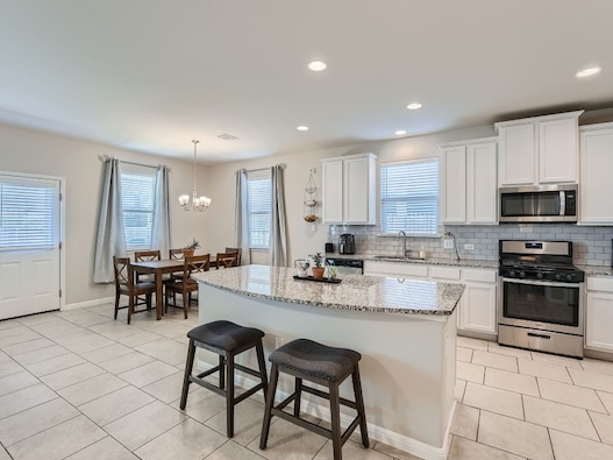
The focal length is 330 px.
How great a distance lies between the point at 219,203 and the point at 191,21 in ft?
17.2

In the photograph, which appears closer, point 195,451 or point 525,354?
point 195,451

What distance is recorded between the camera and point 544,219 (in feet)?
11.8

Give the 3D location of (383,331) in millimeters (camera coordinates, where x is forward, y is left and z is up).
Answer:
(2096, -495, -650)

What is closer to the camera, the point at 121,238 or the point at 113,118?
the point at 113,118

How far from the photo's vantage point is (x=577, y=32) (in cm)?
216

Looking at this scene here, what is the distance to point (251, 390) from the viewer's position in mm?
2342

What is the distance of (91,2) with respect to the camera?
2.00 meters

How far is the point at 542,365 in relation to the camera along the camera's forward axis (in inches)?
127

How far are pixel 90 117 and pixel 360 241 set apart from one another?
13.3 feet

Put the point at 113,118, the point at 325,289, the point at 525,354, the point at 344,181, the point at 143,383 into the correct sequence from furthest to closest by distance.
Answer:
1. the point at 344,181
2. the point at 113,118
3. the point at 525,354
4. the point at 143,383
5. the point at 325,289

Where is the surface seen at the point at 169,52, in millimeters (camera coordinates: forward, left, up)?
(2549, 1059, 1368)

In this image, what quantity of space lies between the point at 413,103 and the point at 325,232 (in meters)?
2.74

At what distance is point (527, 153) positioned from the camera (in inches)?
144

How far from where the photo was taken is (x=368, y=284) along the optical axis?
265cm

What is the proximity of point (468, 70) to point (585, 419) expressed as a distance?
284 cm

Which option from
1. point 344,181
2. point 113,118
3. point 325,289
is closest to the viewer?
point 325,289

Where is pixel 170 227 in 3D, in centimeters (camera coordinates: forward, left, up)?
(649, 266, 5)

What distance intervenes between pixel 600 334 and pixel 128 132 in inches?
246

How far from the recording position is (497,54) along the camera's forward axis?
2.47 m

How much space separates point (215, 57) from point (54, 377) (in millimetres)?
3184

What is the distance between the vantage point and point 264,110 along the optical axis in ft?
12.3

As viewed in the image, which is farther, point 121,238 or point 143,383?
point 121,238
